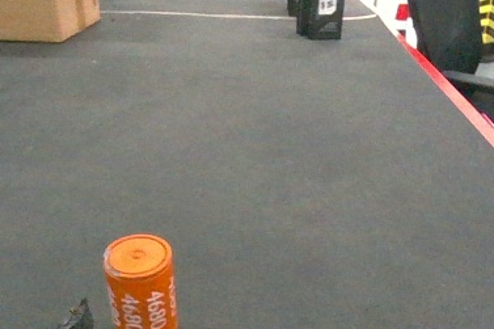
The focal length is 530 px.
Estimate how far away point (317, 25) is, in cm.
119.3
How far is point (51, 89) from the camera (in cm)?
88.7
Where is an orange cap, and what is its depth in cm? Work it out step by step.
Pixel: (140, 296)
Opposite edges: (110, 300), (176, 295)
Size in pixels = √((176 − 110)² + (300 − 295)²) = 66 px
True size ≈ 4.5 cm
Distance from the camera = focal length × true size ÷ size in pixels = 530 × 4.5 ÷ 66 = 36.1 cm
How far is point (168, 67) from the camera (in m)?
1.007
